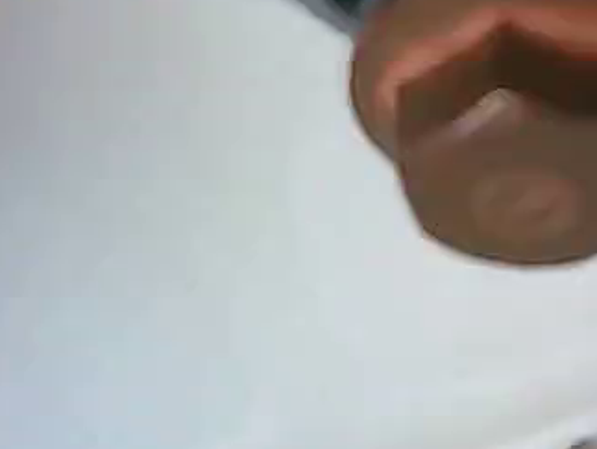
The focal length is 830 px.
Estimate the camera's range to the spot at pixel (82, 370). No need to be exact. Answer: 298 mm.
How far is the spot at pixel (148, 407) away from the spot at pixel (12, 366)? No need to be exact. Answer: 51 mm.
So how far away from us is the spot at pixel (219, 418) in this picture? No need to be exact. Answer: 289 mm.
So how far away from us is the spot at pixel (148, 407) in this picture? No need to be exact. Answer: 293 mm.
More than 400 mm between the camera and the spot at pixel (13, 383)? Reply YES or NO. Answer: NO.
